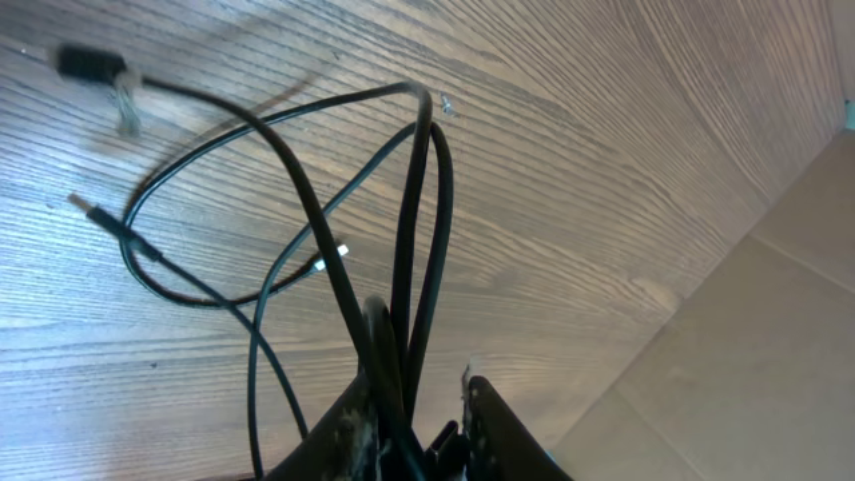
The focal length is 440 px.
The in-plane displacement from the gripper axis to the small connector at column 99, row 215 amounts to 19.1 centimetres left and 2.4 centimetres down.
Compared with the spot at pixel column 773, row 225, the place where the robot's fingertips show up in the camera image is lower.
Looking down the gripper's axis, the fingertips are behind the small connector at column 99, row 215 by 16.0 centimetres.
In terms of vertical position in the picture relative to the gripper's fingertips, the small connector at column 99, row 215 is further up.
